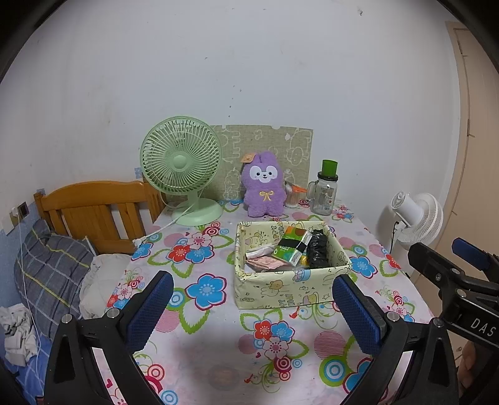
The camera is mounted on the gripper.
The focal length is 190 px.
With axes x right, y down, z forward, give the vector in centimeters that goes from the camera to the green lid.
(25.4, -16.7, 56.9)
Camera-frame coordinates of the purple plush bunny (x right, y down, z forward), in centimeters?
(3.5, -13.9, 60.9)
